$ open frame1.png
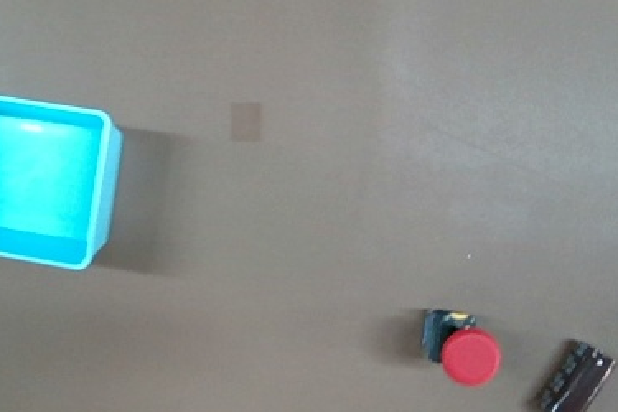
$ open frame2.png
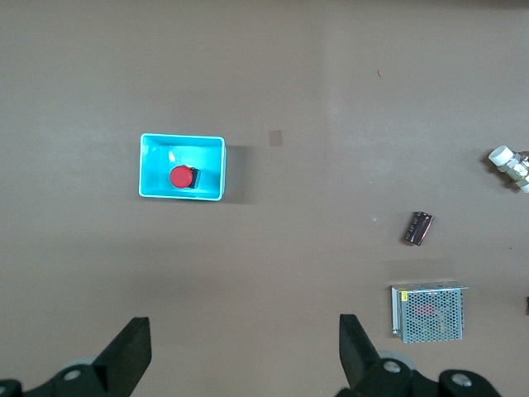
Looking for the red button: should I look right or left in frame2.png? left
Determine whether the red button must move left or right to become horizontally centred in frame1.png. left
